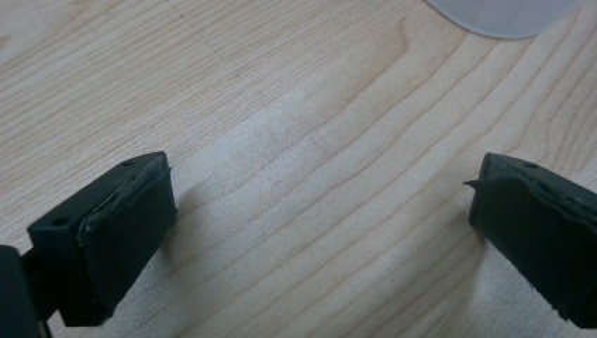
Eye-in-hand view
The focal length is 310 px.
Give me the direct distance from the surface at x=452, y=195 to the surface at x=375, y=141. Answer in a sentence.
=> I'd say 31 mm.
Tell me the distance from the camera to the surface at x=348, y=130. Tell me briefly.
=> Looks like 109 mm.
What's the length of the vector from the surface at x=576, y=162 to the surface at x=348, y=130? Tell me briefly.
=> About 79 mm.
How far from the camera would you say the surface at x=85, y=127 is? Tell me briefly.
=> Approximately 110 mm.
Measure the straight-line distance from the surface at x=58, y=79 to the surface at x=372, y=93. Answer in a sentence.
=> I get 121 mm.
